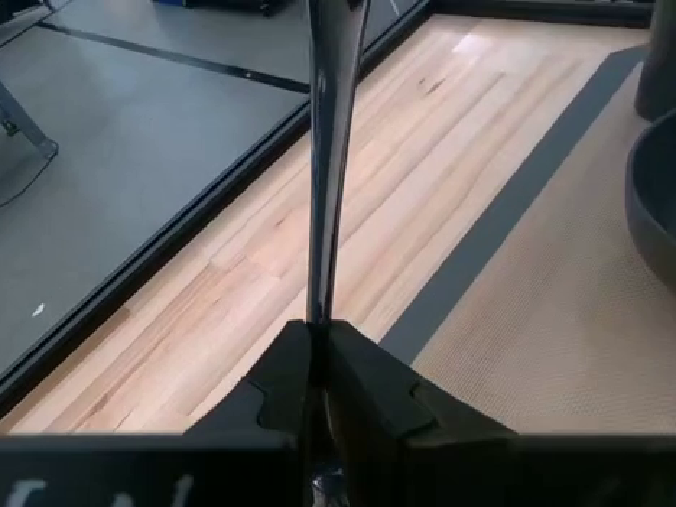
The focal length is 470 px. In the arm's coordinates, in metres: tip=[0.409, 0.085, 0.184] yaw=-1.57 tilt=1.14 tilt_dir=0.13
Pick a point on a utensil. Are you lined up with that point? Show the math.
Utensil: at (327, 159)
Where the gripper would land, going straight down: (321, 346)
Offset right in the picture: about 0.011 m
Offset up in the picture: about 0.010 m
Picture right, in the arm's axes = (cos(yaw), sin(yaw)) = (cos(-1.57), sin(-1.57)) = (0.001, -1.000)
Picture up, in the arm's axes = (-sin(yaw), cos(yaw)) = (1.000, 0.001)
Move = offset right * picture right + offset up * picture up = 0.011 * (0.001, -1.000) + 0.010 * (1.000, 0.001) = (0.010, -0.011) m
Target = tip + move = (0.409, 0.085) + (0.010, -0.011) = (0.419, 0.074) m
Distance to move = sqrt(0.010^2 + (-0.011)^2) = 0.015 m
Lined up (within 0.02 m)? 0.015 < 0.02, so yes
